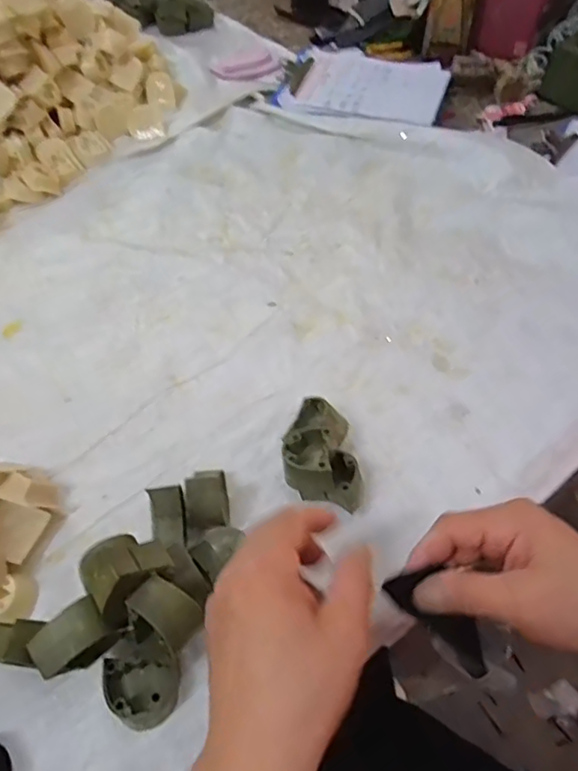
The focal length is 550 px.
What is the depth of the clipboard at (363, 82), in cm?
77.7
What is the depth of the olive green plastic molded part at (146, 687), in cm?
35.6
